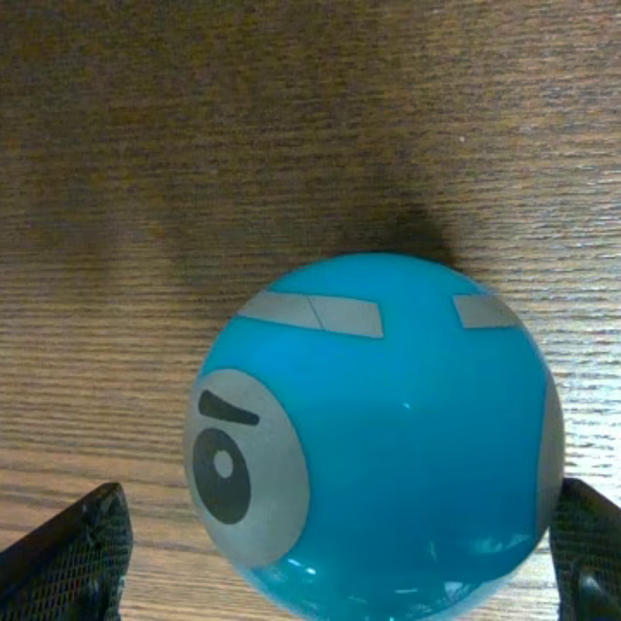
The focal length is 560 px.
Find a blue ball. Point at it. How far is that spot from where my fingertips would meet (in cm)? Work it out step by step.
Where the fingertips would meet: at (323, 514), depth: about 9.5 cm
Blue ball: at (373, 428), depth: about 7.3 cm
Forward = object depth - fingertip depth = 7.3 - 9.5 = -2.2 cm
Right of the fingertips: about 0.7 cm
Down from the fingertips: about -1.9 cm
Distance = sqrt(forward^2 + right^2 + down^2) = sqrt((-2.2)^2 + 0.7^2 + (-1.9)^2) = 3.0 cm
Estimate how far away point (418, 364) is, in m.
0.07
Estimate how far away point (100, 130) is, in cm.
11.8
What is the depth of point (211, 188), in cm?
11.8
